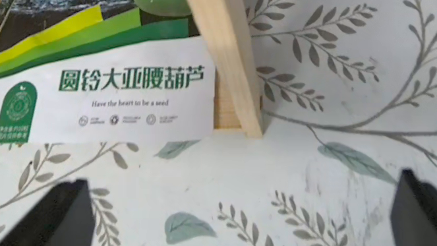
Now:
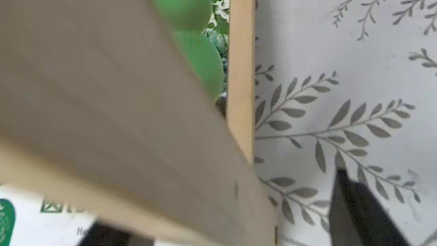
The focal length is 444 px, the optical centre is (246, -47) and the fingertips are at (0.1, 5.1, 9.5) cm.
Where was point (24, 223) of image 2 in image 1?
[45, 99]
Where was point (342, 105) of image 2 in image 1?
[316, 9]
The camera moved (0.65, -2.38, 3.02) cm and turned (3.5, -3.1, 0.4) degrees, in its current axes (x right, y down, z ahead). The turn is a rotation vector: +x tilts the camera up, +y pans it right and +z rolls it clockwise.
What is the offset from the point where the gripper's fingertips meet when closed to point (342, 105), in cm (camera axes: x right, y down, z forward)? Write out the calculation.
Match in image 1: (316, 9)
Lens distortion: small, but non-square pixels can throw off triangulation
Depth ≈ 21.2 cm
Right of the camera ≈ 4.6 cm
Down from the camera ≈ 6.8 cm
Offset = (right, down, depth) − fingertips = (4.6, 6.8, 21.2) − (0.1, 5.1, 9.5) = (4.5, 1.7, 11.7) cm
Between the fingers? no
